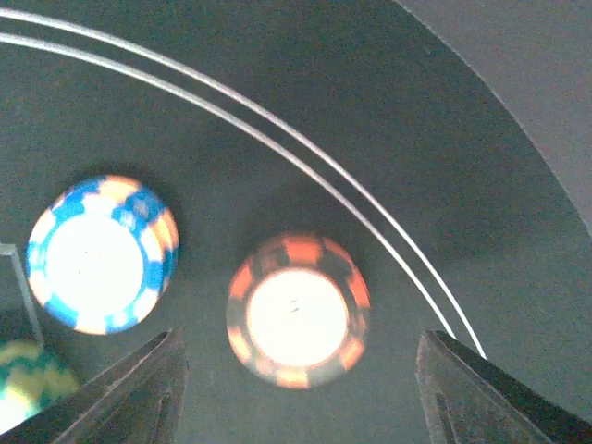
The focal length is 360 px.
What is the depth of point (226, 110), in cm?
10.5
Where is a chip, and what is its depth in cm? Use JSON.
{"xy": [299, 310], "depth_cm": 9.7}
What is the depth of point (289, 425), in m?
0.124
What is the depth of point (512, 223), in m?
0.111
